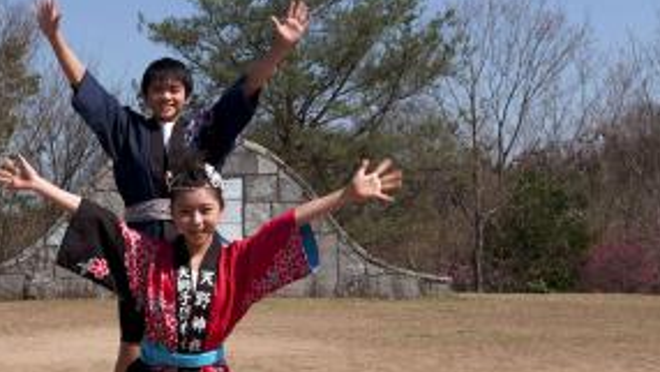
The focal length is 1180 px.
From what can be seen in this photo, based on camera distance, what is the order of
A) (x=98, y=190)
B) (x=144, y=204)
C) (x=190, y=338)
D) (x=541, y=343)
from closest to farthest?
(x=190, y=338) → (x=144, y=204) → (x=541, y=343) → (x=98, y=190)

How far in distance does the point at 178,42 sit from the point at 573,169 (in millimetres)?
9204

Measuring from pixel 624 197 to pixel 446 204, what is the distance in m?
4.42

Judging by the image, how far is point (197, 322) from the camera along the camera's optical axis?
3691mm

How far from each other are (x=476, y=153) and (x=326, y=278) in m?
6.53

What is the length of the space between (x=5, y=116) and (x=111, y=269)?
18.5 meters

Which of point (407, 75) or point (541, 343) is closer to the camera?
point (541, 343)

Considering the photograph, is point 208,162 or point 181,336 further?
point 208,162

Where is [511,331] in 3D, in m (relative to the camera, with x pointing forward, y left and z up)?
(10.45, -1.54, -1.25)

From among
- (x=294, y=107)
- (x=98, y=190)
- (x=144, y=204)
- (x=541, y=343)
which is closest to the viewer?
(x=144, y=204)

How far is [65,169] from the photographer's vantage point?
2293 centimetres

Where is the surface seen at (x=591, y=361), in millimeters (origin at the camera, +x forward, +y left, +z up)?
(8268, -1749, -1179)

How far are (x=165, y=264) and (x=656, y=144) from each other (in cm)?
2012

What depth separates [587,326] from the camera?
1115 cm

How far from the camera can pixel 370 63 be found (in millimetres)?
20073

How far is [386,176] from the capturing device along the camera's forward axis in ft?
11.2

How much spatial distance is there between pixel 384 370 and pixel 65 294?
7555 mm

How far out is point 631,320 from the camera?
12.1m

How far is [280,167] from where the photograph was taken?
14738 mm

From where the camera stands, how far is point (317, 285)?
14591mm

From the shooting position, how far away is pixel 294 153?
19586mm

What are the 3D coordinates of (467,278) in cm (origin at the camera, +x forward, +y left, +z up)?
(2108, -236, -160)

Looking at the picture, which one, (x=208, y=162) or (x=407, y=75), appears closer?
(x=208, y=162)
